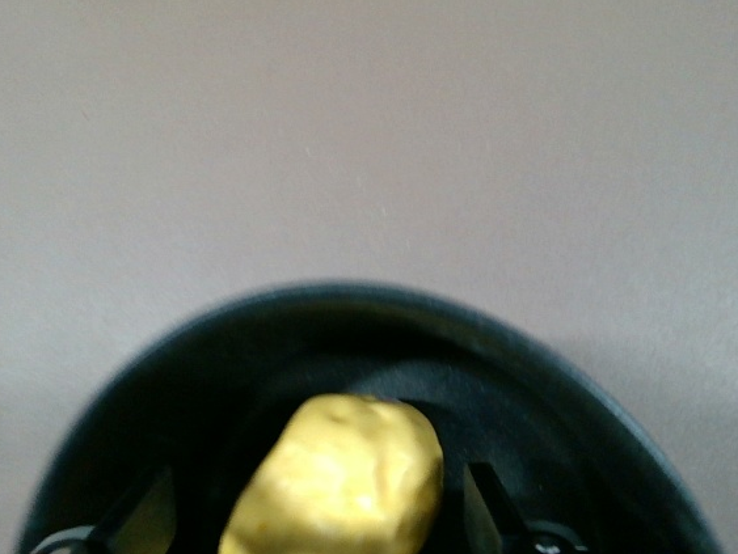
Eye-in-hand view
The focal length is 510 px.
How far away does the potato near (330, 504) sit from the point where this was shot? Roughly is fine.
15 centimeters.

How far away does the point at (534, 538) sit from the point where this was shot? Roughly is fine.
11 centimeters.

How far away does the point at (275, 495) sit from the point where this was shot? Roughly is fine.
15 centimeters.

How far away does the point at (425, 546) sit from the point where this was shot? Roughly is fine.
18 centimeters.

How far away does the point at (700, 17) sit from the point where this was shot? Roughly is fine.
21 centimeters.

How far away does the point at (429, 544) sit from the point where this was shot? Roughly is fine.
18 centimeters.

